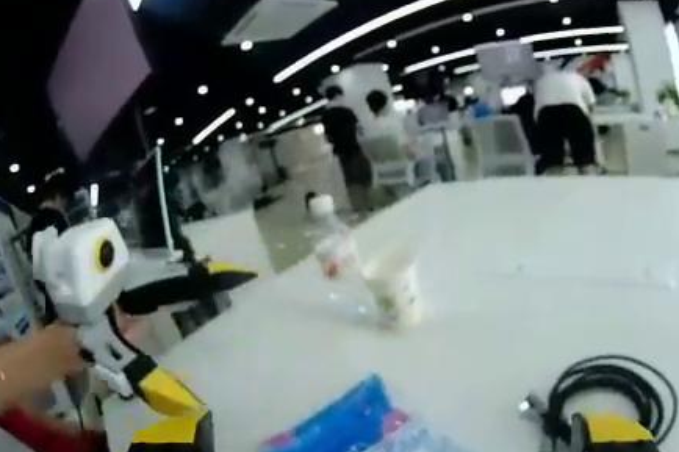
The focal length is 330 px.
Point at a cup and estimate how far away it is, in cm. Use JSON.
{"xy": [391, 272], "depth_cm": 40.3}
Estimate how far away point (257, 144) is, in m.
4.905
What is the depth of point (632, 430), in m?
0.073
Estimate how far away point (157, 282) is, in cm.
24.7
